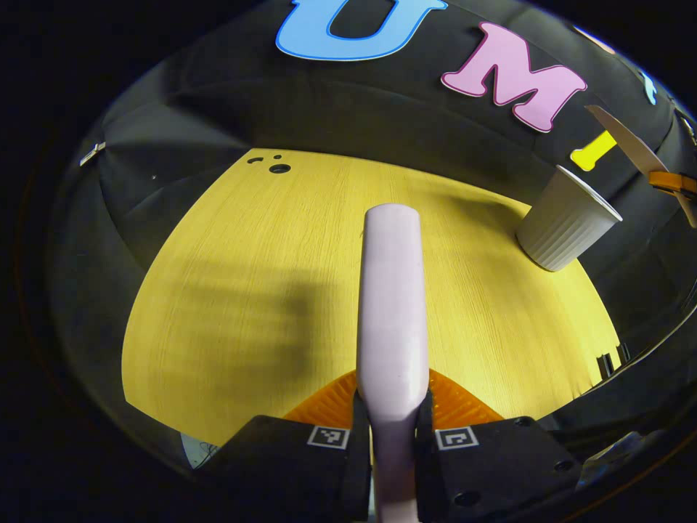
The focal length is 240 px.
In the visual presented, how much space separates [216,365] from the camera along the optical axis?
0.693 feet

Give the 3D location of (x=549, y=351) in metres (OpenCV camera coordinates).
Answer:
(0.330, 0.176, 0.254)

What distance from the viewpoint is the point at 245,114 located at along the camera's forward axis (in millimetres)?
450

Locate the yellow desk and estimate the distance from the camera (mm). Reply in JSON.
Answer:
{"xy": [253, 290], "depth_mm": 286}

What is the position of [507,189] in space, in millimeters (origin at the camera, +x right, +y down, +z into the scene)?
(496, -272, 584)

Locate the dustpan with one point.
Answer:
(626,142)

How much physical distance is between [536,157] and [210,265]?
0.837 metres

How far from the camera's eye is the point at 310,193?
0.453m

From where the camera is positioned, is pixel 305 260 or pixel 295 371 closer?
pixel 295 371

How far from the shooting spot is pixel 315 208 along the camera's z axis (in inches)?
16.56

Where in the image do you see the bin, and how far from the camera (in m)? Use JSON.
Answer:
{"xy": [565, 229], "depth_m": 0.324}

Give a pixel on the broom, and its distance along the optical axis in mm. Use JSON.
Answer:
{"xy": [391, 304], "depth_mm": 108}

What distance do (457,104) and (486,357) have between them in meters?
0.601

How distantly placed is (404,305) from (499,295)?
0.323 meters

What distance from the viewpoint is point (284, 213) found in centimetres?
40.0

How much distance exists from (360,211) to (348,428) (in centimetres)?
40.6

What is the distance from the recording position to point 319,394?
3.90 inches

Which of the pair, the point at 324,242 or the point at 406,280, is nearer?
the point at 406,280

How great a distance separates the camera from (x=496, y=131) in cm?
42.7

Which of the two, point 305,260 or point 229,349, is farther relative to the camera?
point 305,260

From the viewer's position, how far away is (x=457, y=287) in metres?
0.335
